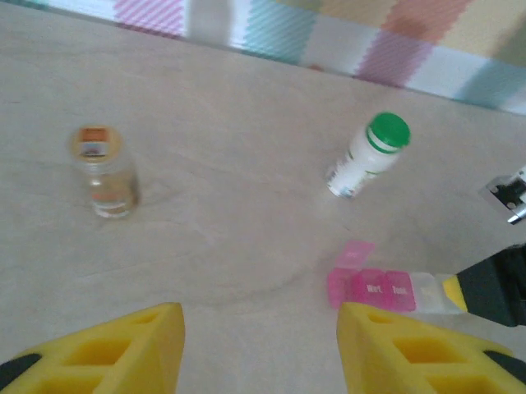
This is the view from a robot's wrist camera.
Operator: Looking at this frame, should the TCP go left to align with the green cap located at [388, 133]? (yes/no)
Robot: no
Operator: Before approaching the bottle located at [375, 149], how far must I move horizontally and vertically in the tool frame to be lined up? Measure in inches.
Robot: right 4.4 inches / down 0.8 inches
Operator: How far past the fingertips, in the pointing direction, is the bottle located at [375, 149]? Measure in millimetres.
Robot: 230 millimetres
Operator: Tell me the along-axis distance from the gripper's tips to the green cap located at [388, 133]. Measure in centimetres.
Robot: 23.0 centimetres
